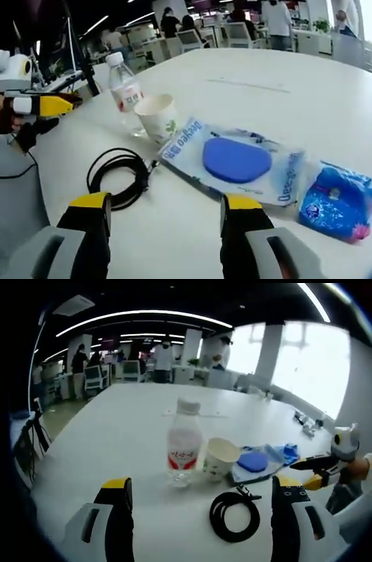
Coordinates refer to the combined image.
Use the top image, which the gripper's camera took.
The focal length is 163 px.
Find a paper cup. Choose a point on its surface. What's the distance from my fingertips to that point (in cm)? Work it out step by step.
Where the fingertips would meet: at (177, 189), depth ≈ 12.8 cm
Paper cup: at (157, 118), depth ≈ 24.9 cm
Ahead = object depth − fingertip depth = 24.9 − 12.8 = 12.1 cm
Right of the fingertips ≈ -2.2 cm
Down from the fingertips ≈ -6.3 cm
Distance = √(ahead² + right² + down²) = √(12.1² + (-2.2)² + (-6.3)²) = 13.8 cm
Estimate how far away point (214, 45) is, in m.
3.195
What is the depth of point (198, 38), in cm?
252.0
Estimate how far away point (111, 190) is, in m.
0.234
